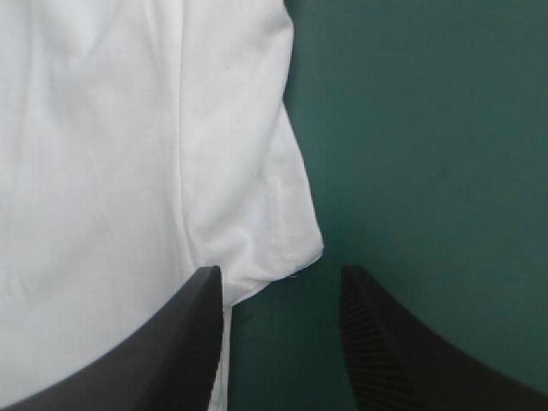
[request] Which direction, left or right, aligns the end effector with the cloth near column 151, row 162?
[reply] Left
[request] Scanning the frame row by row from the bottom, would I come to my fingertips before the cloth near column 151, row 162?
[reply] Yes
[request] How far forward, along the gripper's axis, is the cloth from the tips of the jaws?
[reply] 3.8 inches
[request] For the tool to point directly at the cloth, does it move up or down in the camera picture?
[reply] Up
